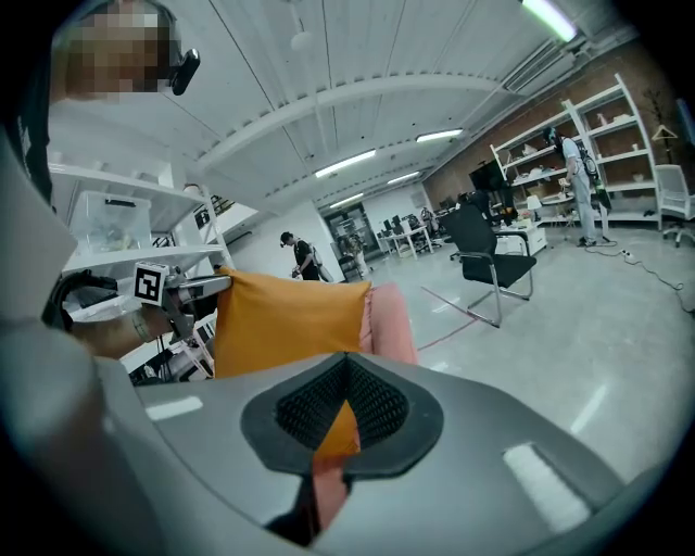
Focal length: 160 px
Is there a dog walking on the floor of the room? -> No, there's no dog in view.
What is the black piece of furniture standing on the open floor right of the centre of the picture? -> It is a black chair with armrests and a metal frame.
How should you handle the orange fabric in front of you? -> Pinch it gently by an edge and lift it slowly so it doesn't snag or bunch up.
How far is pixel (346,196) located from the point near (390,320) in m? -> 4.86 meters
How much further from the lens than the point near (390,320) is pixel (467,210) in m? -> 0.82 meters
